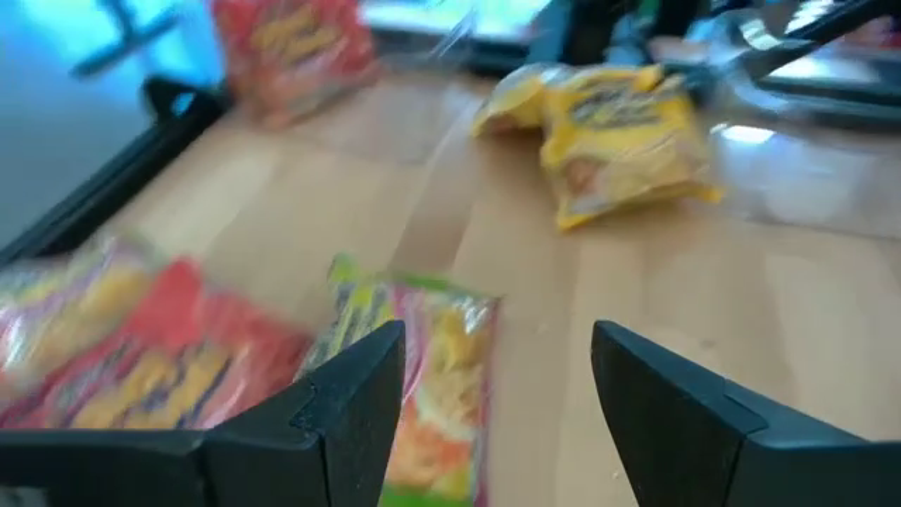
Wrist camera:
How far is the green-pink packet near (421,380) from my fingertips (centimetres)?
14.1 centimetres

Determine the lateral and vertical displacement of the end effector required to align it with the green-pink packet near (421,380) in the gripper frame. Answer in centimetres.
left: 2.8 centimetres, down: 8.7 centimetres

